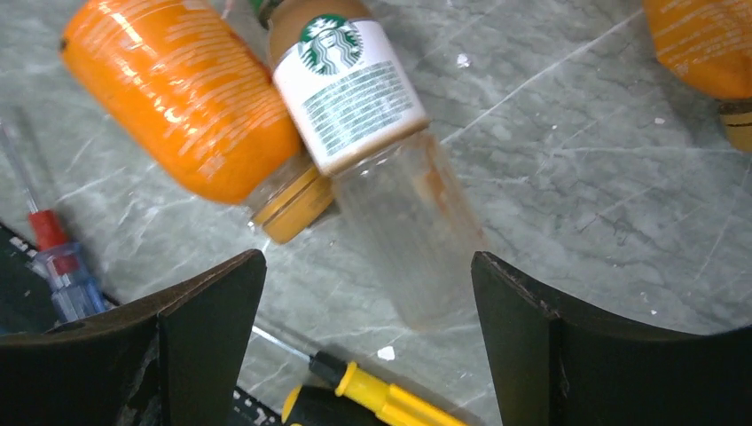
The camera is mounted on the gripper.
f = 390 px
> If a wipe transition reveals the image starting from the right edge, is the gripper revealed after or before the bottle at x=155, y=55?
before
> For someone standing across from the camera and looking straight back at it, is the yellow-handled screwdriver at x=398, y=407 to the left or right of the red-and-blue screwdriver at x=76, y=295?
left
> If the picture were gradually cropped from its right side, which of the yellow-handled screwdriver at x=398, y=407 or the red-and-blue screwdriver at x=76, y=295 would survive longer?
the red-and-blue screwdriver
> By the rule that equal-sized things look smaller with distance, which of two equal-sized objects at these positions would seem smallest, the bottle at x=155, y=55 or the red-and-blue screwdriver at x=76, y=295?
the red-and-blue screwdriver
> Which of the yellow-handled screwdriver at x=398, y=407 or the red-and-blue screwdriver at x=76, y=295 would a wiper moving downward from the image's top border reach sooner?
the red-and-blue screwdriver
